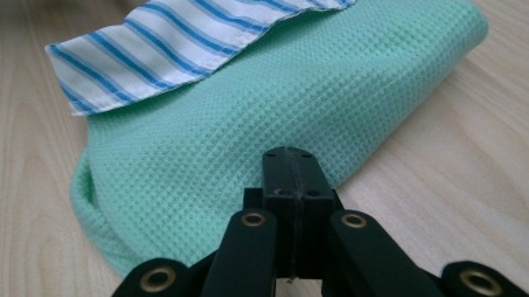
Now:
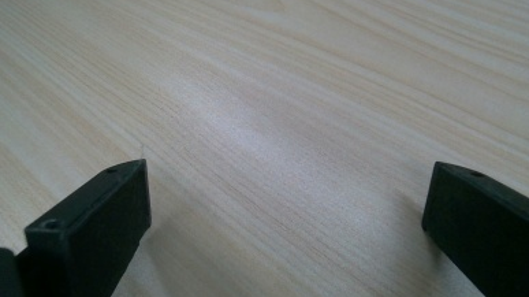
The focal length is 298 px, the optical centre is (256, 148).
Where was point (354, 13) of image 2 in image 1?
out of view
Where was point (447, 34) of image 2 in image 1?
out of view
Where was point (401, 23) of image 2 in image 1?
out of view
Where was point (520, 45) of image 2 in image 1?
out of view
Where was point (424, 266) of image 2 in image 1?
out of view
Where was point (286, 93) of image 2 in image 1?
out of view
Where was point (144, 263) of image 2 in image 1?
out of view
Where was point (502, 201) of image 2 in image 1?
on the gripper
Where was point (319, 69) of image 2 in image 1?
out of view
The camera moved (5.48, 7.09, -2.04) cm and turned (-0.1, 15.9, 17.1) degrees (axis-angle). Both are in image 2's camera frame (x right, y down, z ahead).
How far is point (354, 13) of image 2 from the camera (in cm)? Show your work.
In image 1: out of view, so can't triangulate
Estimated depth ≈ 14.8 cm
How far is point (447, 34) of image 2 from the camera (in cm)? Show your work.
In image 1: out of view, so can't triangulate
Estimated depth ≈ 13.8 cm
